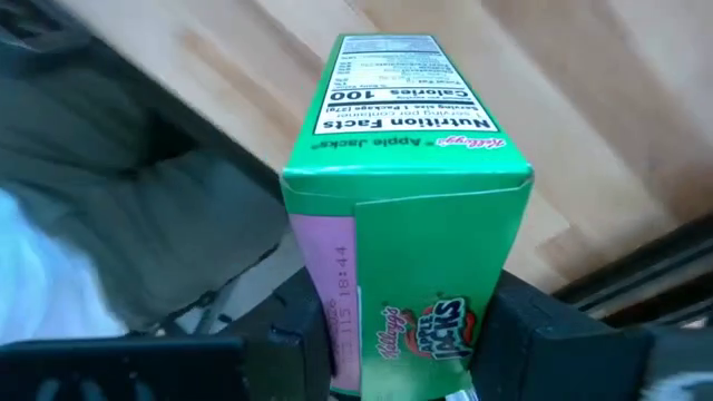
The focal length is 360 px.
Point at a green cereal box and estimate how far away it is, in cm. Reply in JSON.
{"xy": [407, 201], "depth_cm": 6.0}
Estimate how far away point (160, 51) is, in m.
0.26
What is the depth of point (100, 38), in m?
0.26
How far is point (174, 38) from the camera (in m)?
0.25
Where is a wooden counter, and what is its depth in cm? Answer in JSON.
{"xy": [589, 133], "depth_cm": 23.6}
